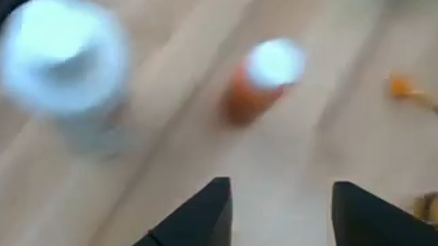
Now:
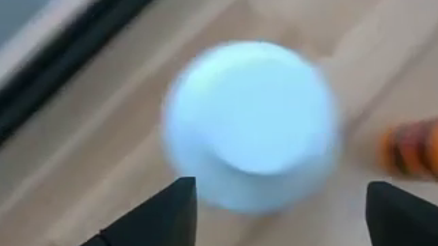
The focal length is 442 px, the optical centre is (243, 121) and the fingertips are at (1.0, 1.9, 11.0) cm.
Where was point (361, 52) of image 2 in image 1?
[192, 36]
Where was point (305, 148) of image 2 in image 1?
[87, 40]
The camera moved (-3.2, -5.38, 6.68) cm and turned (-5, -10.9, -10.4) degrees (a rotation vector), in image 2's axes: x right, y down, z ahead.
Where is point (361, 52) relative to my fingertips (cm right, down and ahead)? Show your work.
Match in image 1: (192, 36)
Lens distortion: small
With the camera's turn undone = (192, 36) rotated by (5, 10.9, 10.4) degrees = (296, -5)
Shift in x = 296 - 361 = -65 px
Pixels from centre = 296 - 243 = 53 px
Depth = (focal length * move right - pixels from centre * move ahead) / shift = (442 * (-3.2) - 53 * 6.68) / (-65) = (-1414.4 - 354.04) / (-65) = -1768.44 / (-65) = 27.2 cm
Right of the camera = (x - centre x) * depth / focal length = (361 - 243) * 27.2 / 442 = 7.3 cm
Down from the camera = (y - centre y) * depth / focal length = (52 - 121) * 27.2 / 442 = -4.2 cm
Offset = (right, down, depth) - fingertips = (7.3, -4.2, 27.2) - (1.0, 1.9, 11.0) = (6.3, -6.1, 16.2) cm
Between the fingers? no
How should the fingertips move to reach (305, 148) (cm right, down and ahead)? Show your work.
Match in image 1: (87, 40)
Lens distortion: small
With the camera's turn undone = (87, 40) rotated by (5, 10.9, 10.4) degrees = (194, -15)
Shift in y = -15 - 148 = -163 px
Pixels from centre = -15 - 121 = -136 px
Depth = (focal length * move down - pixels from centre * move ahead) / shift = (442 * (-5.38) - (-136) * 6.68) / (-163) = (-2377.96 - (-908.48)) / (-163) = -1469.48 / (-163) = 9.0 cm
Right of the camera = (x - centre x) * depth / focal length = (305 - 243) * 9.0 / 442 = 1.3 cm
Down from the camera = (y - centre y) * depth / focal length = (148 - 121) * 9.0 / 442 = 0.5 cm
Offset = (right, down, depth) - fingertips = (1.3, 0.5, 9.0) - (1.0, 1.9, 11.0) = (0.3, -1.4, -2.0) cm
Between the fingers? no
